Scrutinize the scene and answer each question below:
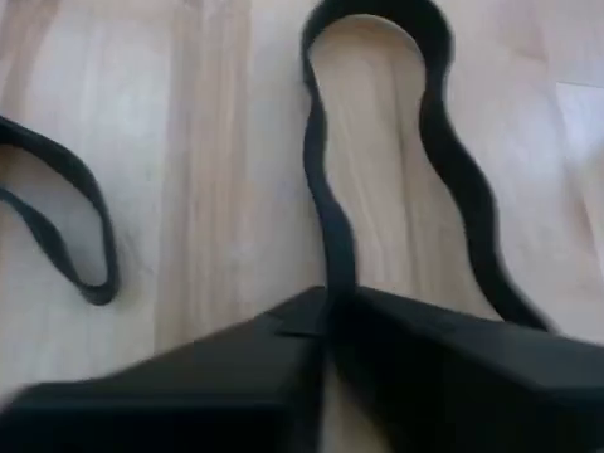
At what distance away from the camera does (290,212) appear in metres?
0.097

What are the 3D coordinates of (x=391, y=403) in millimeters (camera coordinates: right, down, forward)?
(17, 33, 75)

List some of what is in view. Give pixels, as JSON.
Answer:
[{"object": "long wavy black rubber band", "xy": [446, 164]}]

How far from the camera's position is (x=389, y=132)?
10.7cm

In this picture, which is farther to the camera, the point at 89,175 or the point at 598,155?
the point at 598,155

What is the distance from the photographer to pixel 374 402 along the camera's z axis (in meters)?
0.083

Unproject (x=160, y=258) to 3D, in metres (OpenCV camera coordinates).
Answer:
(-0.031, 0.007, 0.089)

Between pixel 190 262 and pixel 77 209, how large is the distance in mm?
26

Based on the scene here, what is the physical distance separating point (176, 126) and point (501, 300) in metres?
0.089

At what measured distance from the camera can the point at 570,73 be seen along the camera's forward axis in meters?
0.123

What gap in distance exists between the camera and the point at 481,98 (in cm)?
11.5

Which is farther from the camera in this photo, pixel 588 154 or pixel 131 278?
pixel 588 154

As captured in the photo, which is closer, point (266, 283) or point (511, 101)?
point (266, 283)

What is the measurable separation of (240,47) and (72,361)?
0.082 meters

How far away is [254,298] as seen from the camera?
91 millimetres

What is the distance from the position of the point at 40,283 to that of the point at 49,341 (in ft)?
0.038

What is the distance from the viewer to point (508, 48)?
4.73 inches

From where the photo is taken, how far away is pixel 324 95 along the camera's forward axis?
0.106 m
